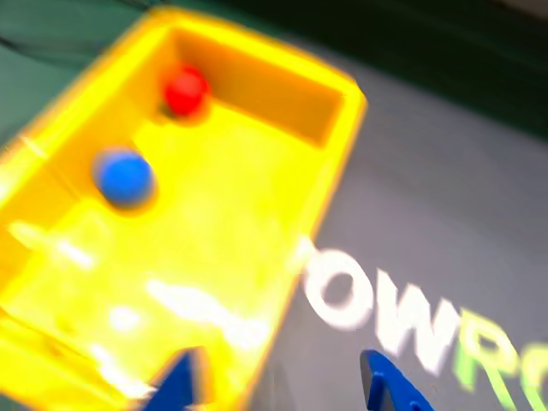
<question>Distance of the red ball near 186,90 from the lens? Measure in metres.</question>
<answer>About 0.215 m.</answer>
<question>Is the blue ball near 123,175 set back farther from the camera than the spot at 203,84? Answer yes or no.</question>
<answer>No</answer>
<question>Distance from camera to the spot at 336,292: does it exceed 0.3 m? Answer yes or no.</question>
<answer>No</answer>
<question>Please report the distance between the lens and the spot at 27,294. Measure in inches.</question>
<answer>The spot at 27,294 sits about 6.7 in away.</answer>
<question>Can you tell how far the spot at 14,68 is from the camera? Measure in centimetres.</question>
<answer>Maybe 23.5 cm.</answer>
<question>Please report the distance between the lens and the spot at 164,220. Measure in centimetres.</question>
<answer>It's roughly 20.0 cm from the lens.</answer>
